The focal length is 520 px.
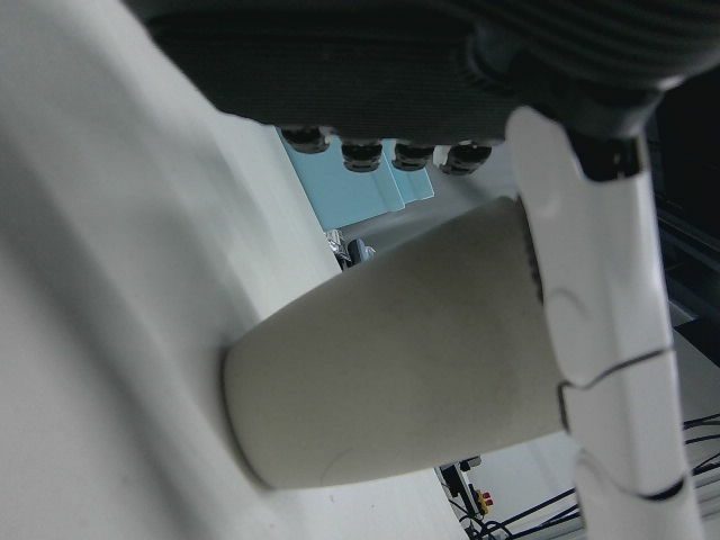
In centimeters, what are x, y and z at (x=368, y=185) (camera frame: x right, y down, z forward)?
(0.7, -8.3, 52.4)

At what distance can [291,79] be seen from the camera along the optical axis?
0.08 meters

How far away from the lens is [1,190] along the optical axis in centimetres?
10.4

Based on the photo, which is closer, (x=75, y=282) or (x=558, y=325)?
(x=558, y=325)

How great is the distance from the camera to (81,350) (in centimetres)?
10.9

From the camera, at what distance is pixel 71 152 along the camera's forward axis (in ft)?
0.44

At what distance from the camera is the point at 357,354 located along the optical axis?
0.15m

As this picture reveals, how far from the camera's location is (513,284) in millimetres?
139

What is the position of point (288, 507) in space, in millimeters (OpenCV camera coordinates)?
(-25, 83, 180)

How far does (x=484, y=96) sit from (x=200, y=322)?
0.12 m

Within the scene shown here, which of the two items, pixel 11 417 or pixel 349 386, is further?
pixel 349 386

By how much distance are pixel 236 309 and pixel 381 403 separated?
8.5cm

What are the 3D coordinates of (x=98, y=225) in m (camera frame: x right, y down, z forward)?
(-0.068, -0.011, 0.133)

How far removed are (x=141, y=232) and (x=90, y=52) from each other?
0.07 meters

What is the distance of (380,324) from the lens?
0.15 metres

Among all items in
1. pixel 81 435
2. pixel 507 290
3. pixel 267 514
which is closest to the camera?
pixel 81 435

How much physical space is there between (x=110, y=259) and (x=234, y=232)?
0.11m

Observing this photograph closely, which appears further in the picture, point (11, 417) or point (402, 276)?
point (402, 276)

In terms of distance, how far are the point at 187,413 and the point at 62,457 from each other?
0.159 ft

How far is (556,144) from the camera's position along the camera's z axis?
7.2 cm

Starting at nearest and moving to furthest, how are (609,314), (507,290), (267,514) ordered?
(609,314) → (507,290) → (267,514)

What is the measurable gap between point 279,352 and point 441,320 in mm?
51

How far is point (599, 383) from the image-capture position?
0.08 m
